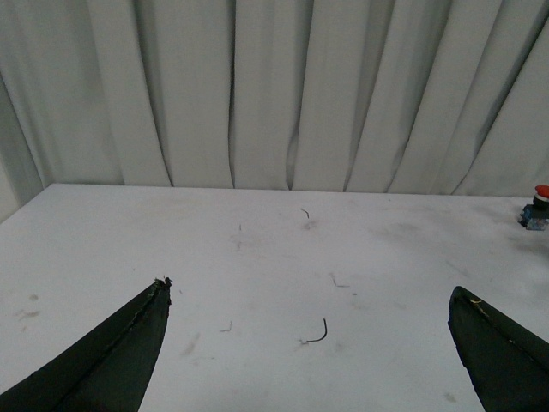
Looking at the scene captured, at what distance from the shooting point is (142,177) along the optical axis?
2.209ft

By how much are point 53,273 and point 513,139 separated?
79.4 cm

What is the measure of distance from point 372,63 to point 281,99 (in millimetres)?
157

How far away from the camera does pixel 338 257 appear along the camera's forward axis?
52.5 cm

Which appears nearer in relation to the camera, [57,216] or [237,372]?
[237,372]

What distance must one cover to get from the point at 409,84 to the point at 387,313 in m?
0.381

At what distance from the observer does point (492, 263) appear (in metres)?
0.528

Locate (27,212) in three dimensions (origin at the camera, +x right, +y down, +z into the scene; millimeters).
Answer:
(-437, 3, 601)

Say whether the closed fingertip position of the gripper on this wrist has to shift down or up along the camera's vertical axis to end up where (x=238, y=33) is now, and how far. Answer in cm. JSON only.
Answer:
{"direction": "up", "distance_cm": 28.9}

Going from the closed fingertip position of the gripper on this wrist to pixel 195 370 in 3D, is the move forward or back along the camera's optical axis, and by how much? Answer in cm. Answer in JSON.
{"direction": "forward", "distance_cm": 25.2}

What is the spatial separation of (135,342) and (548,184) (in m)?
0.859

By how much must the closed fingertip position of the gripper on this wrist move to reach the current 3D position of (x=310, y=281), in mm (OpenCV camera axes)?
(42, 77, 377)

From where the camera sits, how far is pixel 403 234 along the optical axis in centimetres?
58.4

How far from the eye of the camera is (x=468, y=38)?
1.676 ft

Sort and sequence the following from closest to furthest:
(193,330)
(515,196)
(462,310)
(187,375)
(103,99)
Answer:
(462,310) → (187,375) → (193,330) → (103,99) → (515,196)

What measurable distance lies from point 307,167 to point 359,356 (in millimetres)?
378

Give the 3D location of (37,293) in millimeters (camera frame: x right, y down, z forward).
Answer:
(-307, 107, 438)

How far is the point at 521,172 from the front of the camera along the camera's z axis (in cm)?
67.4

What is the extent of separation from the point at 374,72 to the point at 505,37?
0.197m

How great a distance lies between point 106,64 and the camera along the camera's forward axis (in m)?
0.533

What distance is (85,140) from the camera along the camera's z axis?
62.8 cm

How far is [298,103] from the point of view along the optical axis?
58.5 centimetres

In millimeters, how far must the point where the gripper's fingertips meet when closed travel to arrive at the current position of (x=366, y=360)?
319

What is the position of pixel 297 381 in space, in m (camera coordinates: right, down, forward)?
(0.023, 0.174, 0.347)

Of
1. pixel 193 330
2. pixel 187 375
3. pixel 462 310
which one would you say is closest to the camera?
pixel 462 310

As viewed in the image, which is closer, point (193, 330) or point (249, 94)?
point (193, 330)
